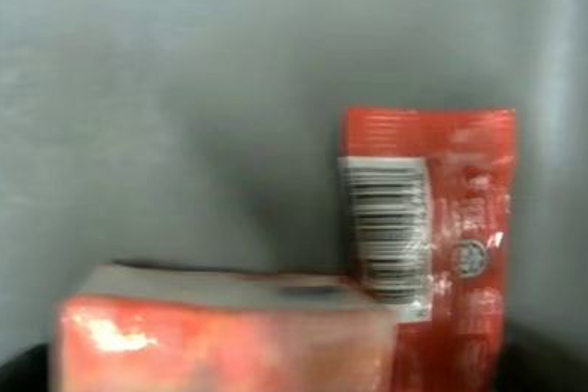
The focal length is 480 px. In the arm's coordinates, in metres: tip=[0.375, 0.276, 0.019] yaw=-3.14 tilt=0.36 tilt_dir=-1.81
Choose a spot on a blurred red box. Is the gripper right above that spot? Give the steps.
Blurred red box: at (226, 367)
Where the gripper would land: (273, 369)
Gap right in the picture ≈ -0.009 m
Gap up in the picture ≈ 0.010 m
Picture right, in the arm's axes = (cos(yaw), sin(yaw)) = (cos(-3.14), sin(-3.14)) = (-1.000, -0.002)
Picture up, in the arm's axes = (-sin(yaw), cos(yaw)) = (0.002, -1.000)
Move = gap right * picture right + gap up * picture up = -0.009 * (-1.000, -0.002) + 0.010 * (0.002, -1.000) = (0.009, -0.010) m
New position = tip + move = (0.375, 0.276) + (0.009, -0.010) = (0.384, 0.266) m
Distance to move = sqrt(0.009^2 + (-0.010)^2) = 0.013 m
Lined up (within 0.02 m)? 0.013 < 0.02, so yes
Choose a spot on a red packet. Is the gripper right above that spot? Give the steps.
Red packet: at (434, 213)
Where the gripper would land: (273, 369)
Gap right in the picture ≈ 0.029 m
Gap up in the picture ≈ 0.032 m
Picture right, in the arm's axes = (cos(yaw), sin(yaw)) = (cos(-3.14), sin(-3.14)) = (-1.000, -0.002)
Picture up, in the arm's axes = (-sin(yaw), cos(yaw)) = (0.002, -1.000)
Move = gap right * picture right + gap up * picture up = 0.029 * (-1.000, -0.002) + 0.032 * (0.002, -1.000) = (-0.029, -0.032) m
New position = tip + move = (0.375, 0.276) + (-0.029, -0.032) = (0.346, 0.244) m
Distance to move = sqrt((-0.029)^2 + (-0.032)^2) = 0.043 m
Lined up (within 0.02 m)? 0.043 >= 0.02, so no
